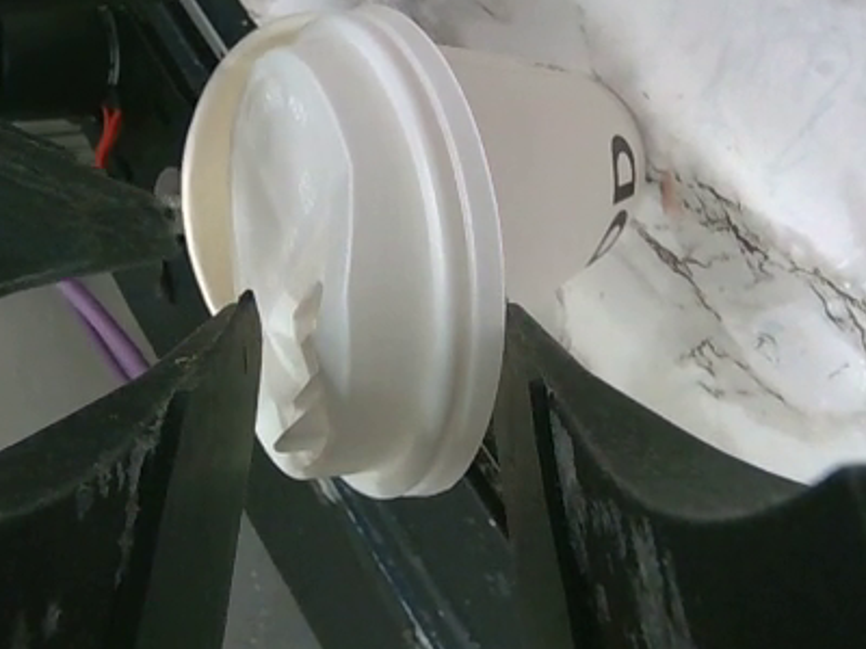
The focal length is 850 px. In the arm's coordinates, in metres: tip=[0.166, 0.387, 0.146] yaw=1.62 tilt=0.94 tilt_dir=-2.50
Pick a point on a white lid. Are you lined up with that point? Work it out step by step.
White lid: pixel (351, 187)
Where the gripper would land, going straight down: (373, 320)
Offset right in the picture ≈ -0.001 m
Offset up in the picture ≈ 0.023 m
Picture right, in the arm's axes = (cos(yaw), sin(yaw)) = (cos(1.62), sin(1.62)) = (-0.049, 0.999)
Picture up, in the arm's axes = (-sin(yaw), cos(yaw)) = (-0.999, -0.049)
Move = offset right * picture right + offset up * picture up = -0.001 * (-0.049, 0.999) + 0.023 * (-0.999, -0.049) = (-0.023, -0.002) m
New position = tip + move = (0.166, 0.387) + (-0.023, -0.002) = (0.143, 0.385) m
Length of the move = sqrt((-0.023)^2 + (-0.002)^2) = 0.023 m
Lined up (within 0.02 m)? 0.023 >= 0.02, so no
